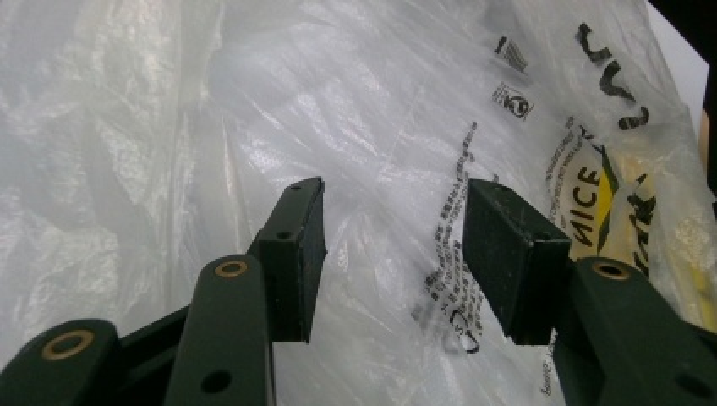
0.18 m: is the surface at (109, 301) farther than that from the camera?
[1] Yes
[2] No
2
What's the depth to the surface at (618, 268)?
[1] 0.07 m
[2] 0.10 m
1
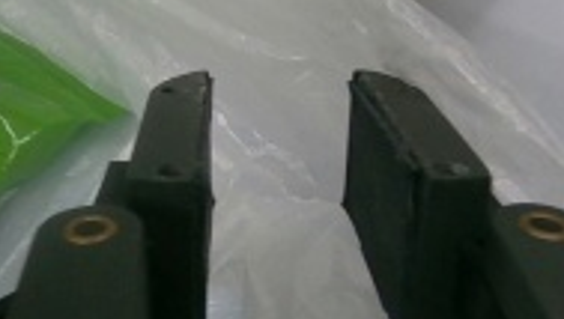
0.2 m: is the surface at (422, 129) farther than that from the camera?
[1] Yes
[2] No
2
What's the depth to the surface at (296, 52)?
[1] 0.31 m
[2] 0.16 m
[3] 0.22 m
2
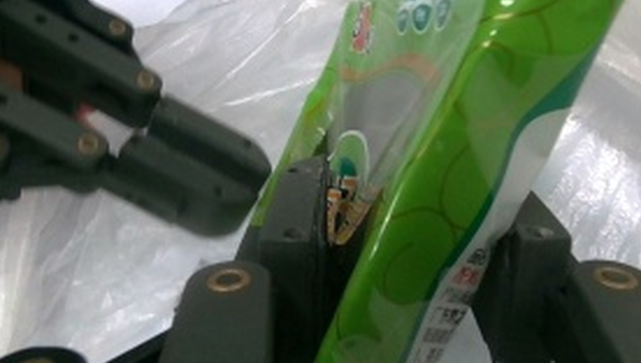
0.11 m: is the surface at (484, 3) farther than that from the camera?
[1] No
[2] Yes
1
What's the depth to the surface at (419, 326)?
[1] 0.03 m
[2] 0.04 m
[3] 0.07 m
3
